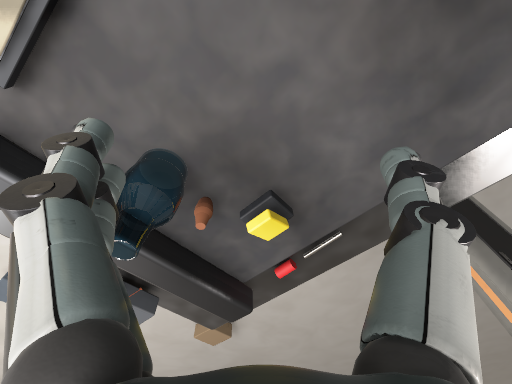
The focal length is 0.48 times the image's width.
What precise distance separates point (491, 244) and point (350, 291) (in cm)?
151.7

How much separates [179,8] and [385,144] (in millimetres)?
263

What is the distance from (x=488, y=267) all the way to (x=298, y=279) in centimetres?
56.0

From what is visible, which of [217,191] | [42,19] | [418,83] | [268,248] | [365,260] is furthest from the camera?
[365,260]

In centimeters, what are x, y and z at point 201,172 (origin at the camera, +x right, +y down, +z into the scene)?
(-7.0, -2.5, 32.4)

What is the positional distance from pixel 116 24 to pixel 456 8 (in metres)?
0.309

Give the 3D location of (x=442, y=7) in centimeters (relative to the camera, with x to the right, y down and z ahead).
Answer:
(16.9, -16.7, 22.9)

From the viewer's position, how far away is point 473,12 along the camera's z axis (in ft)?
0.761

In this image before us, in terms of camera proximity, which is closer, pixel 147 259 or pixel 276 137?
pixel 276 137

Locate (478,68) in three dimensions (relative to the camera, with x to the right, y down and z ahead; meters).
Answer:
(0.229, -0.127, 0.260)

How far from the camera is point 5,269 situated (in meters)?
1.789

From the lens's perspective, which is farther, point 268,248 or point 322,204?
point 268,248

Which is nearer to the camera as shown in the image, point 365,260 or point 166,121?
point 166,121

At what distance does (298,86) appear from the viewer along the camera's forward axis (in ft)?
0.872

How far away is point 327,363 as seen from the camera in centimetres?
293.0

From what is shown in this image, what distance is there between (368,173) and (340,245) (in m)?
0.156

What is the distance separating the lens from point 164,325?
2.313 metres

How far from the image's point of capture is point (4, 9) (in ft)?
0.652

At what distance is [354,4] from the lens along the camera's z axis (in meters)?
0.226

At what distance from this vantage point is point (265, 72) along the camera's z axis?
0.843 ft

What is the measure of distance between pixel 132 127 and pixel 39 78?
0.093 metres

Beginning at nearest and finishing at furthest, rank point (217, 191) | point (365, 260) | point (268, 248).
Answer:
point (217, 191)
point (268, 248)
point (365, 260)

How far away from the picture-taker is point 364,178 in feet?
1.106
